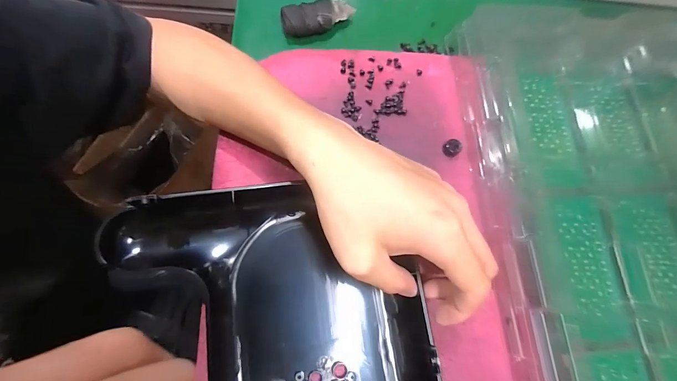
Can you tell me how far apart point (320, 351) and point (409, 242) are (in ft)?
0.392

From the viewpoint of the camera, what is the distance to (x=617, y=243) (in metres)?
0.260

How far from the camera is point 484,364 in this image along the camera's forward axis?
245 millimetres

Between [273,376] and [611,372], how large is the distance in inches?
9.44

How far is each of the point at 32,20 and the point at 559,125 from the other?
16.05 inches

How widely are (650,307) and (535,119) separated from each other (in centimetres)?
17.0

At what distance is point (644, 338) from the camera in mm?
241

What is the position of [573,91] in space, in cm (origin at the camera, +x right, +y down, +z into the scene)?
(21.9, -9.2, 30.1)

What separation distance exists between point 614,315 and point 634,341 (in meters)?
0.021

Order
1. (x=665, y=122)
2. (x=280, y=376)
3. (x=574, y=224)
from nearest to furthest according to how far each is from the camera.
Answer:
(x=280, y=376), (x=574, y=224), (x=665, y=122)

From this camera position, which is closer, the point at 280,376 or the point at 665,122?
the point at 280,376

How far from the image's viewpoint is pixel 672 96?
31.5cm

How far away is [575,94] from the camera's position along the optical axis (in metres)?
0.300

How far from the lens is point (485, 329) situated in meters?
0.254

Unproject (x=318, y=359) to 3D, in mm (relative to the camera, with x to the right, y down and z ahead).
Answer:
(-15, 121, 232)

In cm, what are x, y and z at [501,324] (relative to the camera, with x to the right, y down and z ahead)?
(12.8, 10.6, 25.5)

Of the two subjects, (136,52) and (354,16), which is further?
(354,16)

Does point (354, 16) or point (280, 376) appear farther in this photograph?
point (354, 16)

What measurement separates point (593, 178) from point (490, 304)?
13.8cm

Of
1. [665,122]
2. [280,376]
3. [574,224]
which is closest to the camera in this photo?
[280,376]

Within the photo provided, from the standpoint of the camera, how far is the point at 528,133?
280 millimetres

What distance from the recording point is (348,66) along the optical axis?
0.307 m

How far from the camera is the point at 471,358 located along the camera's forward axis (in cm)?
24.7
